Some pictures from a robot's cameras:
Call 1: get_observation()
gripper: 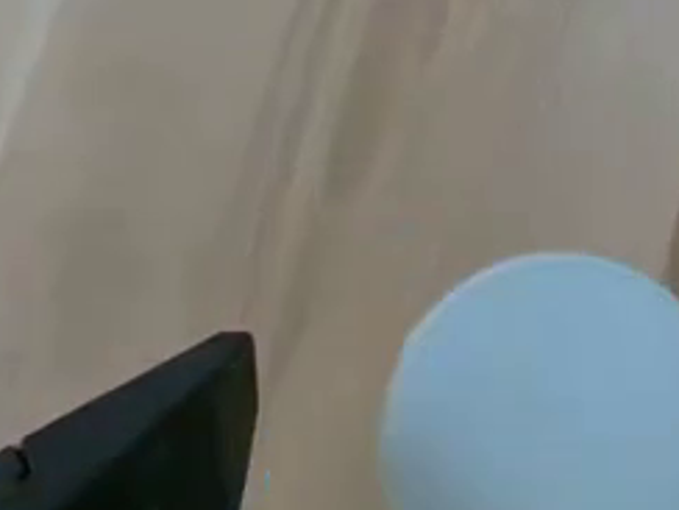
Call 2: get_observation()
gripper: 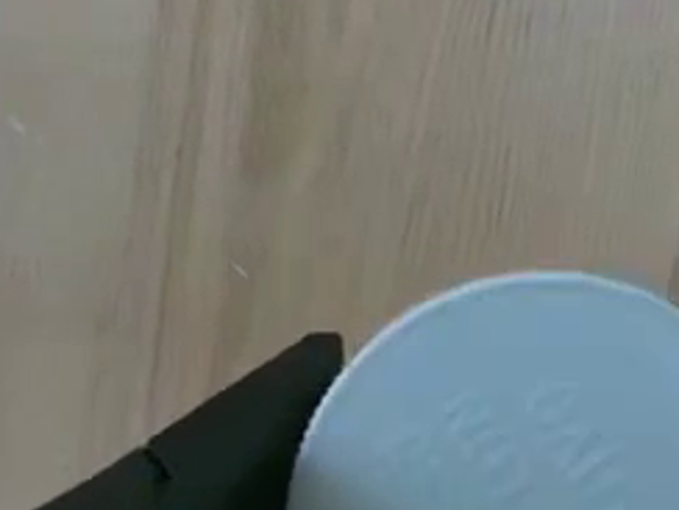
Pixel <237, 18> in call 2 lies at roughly 0.145 m from the camera.
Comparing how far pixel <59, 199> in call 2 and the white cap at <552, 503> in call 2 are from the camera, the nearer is the white cap at <552, 503> in call 2.
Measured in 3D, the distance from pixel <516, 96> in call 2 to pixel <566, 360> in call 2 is 0.072 m.
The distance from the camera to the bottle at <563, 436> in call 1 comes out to 0.110 m.
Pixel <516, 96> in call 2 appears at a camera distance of 0.139 m.
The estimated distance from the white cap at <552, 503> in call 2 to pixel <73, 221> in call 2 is 0.099 m.
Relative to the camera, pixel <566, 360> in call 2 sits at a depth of 0.076 m.
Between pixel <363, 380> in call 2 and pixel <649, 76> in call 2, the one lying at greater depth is pixel <649, 76> in call 2.
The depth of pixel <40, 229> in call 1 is 0.191 m.
